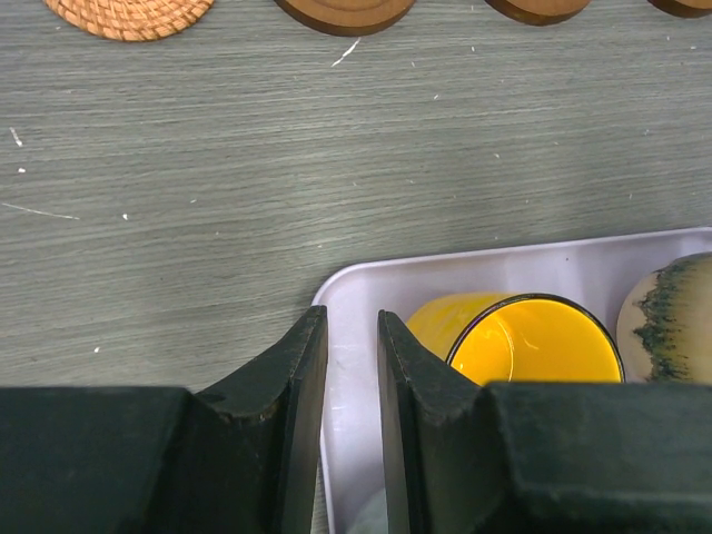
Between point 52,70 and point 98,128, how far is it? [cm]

They're about 3.7 cm apart.

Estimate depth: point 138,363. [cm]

That's 23.3 cm.

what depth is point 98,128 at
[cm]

The depth is 23.3 cm.

